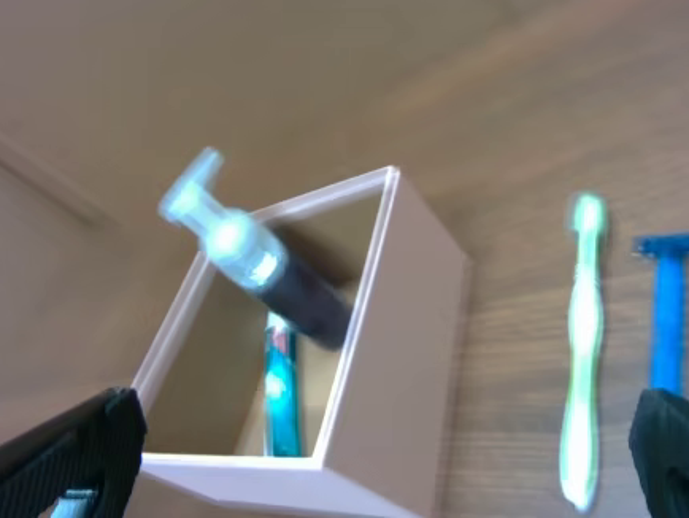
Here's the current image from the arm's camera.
### If the green toothbrush at (580, 432) and the bottle at (245, 250) swapped places, which one would move rightward in the picture, the bottle at (245, 250) or the green toothbrush at (580, 432)? Return JSON.
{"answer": "the bottle"}

### Sorting the green toothbrush at (580, 432) and the bottle at (245, 250) by pixel x in ascending order, which comes first, the bottle at (245, 250) or the green toothbrush at (580, 432)? Return JSON.
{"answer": "the bottle"}

